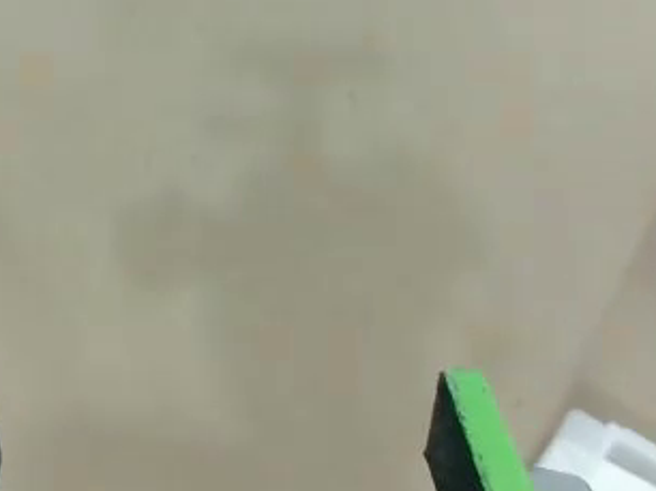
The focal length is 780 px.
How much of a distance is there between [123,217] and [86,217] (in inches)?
0.81

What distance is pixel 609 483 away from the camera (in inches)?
17.38

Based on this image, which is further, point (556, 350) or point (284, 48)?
point (556, 350)

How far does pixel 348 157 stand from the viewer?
1.356ft

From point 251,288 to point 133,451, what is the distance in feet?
0.386

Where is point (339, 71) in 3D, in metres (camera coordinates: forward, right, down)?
(0.408, 0.007, -0.092)

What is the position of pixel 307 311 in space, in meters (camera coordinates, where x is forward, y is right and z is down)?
(0.422, -0.011, 0.036)

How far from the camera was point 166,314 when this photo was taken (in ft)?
1.371

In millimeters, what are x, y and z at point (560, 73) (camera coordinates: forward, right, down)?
(415, 131, -93)

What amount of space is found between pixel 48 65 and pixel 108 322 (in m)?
0.147

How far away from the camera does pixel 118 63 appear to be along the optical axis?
40.1 centimetres

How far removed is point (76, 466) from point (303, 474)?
0.431 ft

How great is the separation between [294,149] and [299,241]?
0.162 feet

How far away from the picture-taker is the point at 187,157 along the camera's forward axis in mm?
409

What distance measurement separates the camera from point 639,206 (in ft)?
1.396

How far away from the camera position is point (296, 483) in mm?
433

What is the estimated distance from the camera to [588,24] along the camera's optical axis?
0.413 m

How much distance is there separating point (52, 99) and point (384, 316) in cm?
21.7

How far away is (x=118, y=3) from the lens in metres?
0.397
